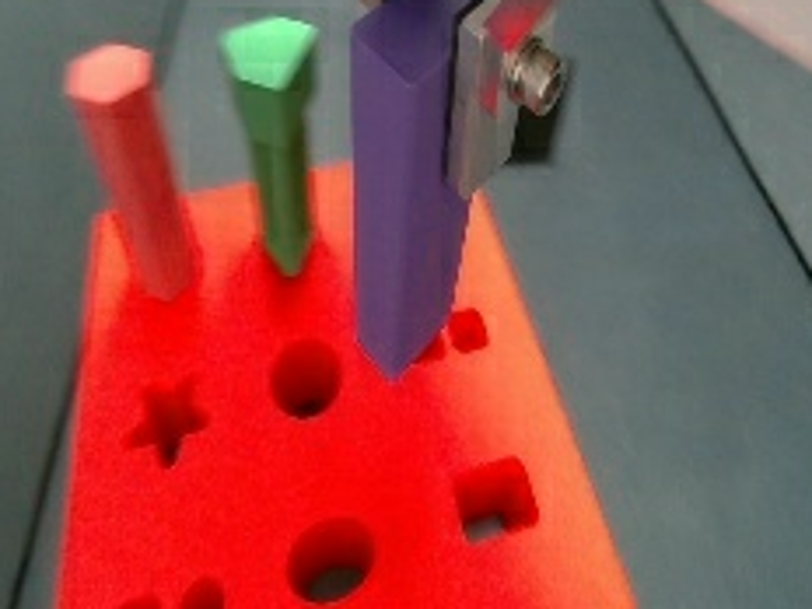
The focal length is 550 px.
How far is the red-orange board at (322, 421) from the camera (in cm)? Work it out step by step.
Actual size ≈ 23.4 cm
Edges: (78, 421), (565, 421)
Apparent size = 565 − 78 = 487 px
Distance = focal length × actual size ÷ apparent size = 550 × 23.4 ÷ 487 = 26.4 cm
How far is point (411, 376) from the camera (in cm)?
27.9
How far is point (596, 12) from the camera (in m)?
0.571
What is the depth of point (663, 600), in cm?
27.7
